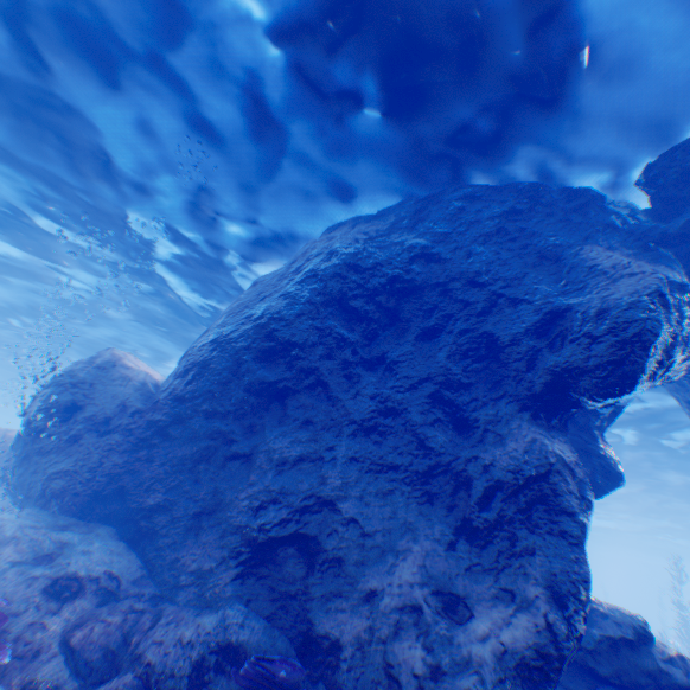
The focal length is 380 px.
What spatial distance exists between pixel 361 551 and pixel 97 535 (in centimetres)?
508

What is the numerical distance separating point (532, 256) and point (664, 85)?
3.26 m

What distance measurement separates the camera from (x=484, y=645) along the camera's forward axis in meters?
4.55

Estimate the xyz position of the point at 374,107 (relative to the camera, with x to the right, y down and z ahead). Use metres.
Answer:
(0.57, -4.65, 7.24)

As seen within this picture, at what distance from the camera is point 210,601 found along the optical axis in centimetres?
599

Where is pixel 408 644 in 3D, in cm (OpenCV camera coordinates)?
(77, 363, 473)

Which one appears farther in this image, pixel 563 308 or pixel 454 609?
pixel 563 308

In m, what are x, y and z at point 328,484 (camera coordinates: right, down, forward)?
(-0.27, 2.37, 6.59)

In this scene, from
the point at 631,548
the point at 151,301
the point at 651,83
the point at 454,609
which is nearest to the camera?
the point at 454,609

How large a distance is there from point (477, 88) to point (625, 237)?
414 centimetres

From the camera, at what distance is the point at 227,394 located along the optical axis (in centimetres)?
785

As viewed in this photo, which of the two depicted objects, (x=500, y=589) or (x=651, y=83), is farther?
(x=651, y=83)

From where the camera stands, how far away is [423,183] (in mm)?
8513

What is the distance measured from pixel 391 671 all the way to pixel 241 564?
2.69 metres

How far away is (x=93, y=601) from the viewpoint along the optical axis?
245 inches

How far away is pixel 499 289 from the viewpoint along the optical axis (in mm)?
7503

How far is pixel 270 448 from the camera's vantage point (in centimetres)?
720

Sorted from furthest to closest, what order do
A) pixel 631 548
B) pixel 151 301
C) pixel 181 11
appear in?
pixel 631 548
pixel 151 301
pixel 181 11

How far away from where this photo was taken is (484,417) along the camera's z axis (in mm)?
6776

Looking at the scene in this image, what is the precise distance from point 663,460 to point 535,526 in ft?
70.3

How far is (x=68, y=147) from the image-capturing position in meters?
9.67

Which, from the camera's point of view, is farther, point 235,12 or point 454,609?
point 235,12

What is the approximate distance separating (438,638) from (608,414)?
18.4ft
